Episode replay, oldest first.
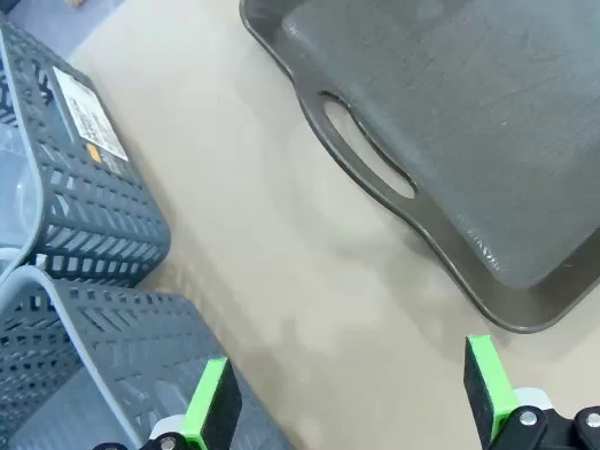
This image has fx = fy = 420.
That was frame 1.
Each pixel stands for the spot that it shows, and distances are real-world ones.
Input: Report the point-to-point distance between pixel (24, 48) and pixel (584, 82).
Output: 0.370 m.
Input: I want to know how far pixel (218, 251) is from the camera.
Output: 0.270 m.
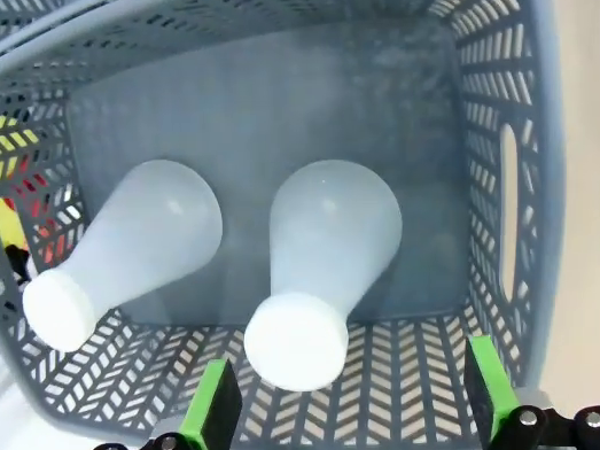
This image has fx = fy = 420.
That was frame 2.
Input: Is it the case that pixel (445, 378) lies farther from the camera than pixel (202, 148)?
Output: No.
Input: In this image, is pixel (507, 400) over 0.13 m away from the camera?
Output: No.
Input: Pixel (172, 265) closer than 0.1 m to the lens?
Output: No.
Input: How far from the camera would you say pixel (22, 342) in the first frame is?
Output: 0.194 m.
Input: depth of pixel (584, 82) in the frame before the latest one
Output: 0.216 m.
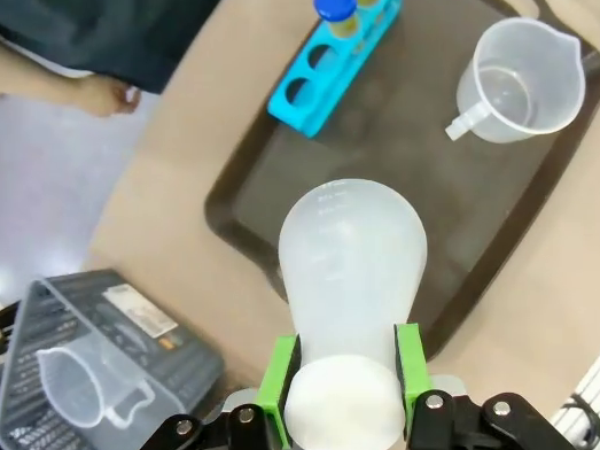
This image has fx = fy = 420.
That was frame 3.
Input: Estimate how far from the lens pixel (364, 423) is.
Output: 0.110 m.
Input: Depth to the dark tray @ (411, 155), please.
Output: 0.404 m.
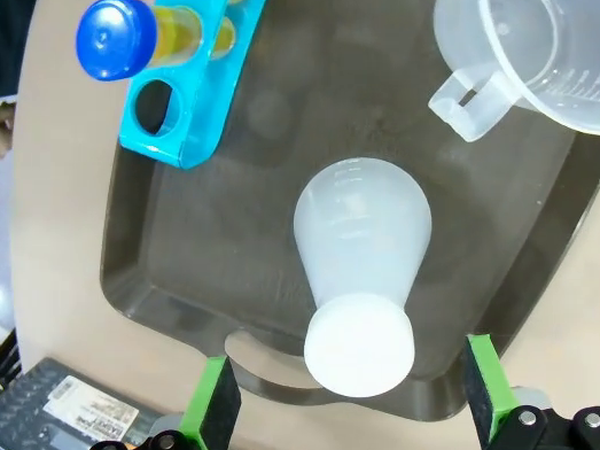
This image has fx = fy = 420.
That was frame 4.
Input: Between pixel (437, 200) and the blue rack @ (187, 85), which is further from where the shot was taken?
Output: Pixel (437, 200).
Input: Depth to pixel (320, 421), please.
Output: 0.339 m.
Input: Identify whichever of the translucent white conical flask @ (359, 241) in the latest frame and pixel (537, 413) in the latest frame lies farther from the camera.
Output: The translucent white conical flask @ (359, 241) in the latest frame.
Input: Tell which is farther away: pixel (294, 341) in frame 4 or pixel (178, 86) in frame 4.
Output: Pixel (294, 341) in frame 4.
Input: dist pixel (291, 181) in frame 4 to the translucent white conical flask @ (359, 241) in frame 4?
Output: 0.097 m.
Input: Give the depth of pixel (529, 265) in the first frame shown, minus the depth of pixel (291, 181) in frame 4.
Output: -0.048 m.
